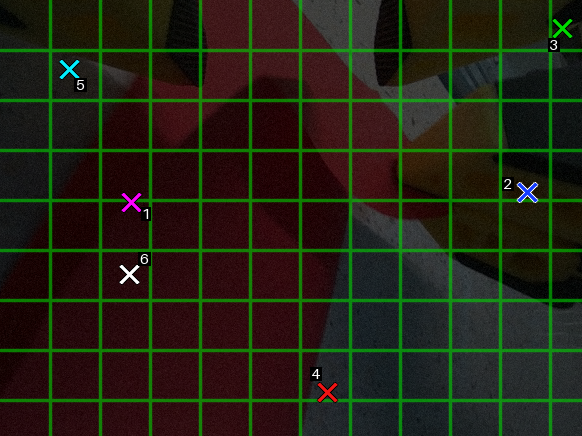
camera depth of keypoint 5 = 9.0 centimetres.
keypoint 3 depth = 6.3 centimetres.
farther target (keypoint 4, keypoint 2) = Keypoint 4.
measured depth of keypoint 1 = 9.5 centimetres.
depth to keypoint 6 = 9.2 centimetres.
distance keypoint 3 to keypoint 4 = 12.3 centimetres.
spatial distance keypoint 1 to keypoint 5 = 3.5 centimetres.
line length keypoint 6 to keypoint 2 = 11.3 centimetres.
